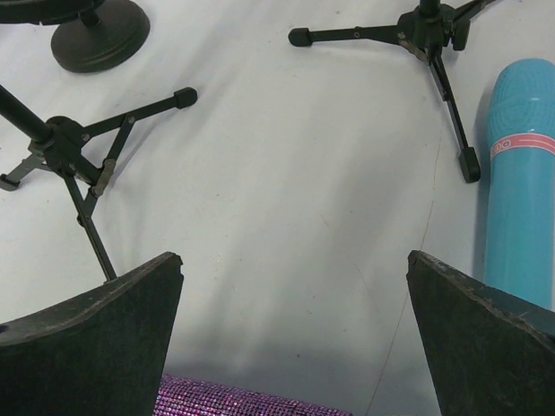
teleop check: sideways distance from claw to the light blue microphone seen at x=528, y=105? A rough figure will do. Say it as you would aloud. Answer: right: fourteen centimetres
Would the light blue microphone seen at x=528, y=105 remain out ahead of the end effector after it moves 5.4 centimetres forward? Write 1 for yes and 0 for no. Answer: 1
